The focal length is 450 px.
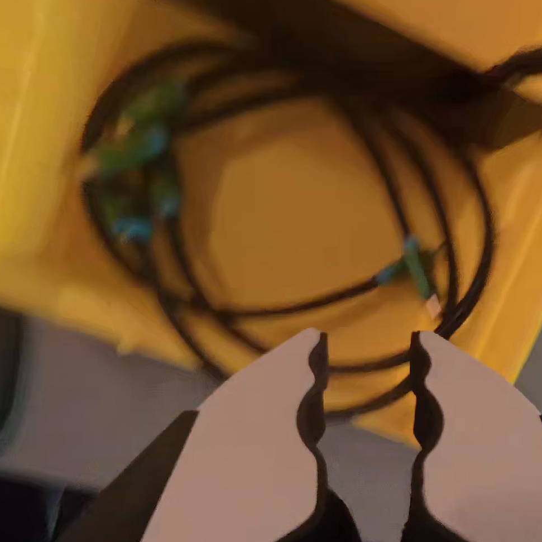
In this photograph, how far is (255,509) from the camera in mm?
69

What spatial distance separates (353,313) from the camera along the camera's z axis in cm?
24.5

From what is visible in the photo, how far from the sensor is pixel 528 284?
150mm

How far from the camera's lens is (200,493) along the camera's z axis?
74 millimetres

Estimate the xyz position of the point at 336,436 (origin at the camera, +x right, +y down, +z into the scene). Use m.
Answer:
(0.038, 0.097, 0.246)

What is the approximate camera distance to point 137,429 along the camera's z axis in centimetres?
26.0

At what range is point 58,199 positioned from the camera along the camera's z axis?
246 millimetres

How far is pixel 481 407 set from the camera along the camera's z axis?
8.4 cm

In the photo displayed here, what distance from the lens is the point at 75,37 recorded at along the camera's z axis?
22.7 centimetres

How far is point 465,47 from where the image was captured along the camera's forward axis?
9.53 inches

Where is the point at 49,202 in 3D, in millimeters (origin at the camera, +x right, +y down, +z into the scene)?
(-94, -25, 240)

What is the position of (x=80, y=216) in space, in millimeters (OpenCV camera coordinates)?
(-89, -21, 261)
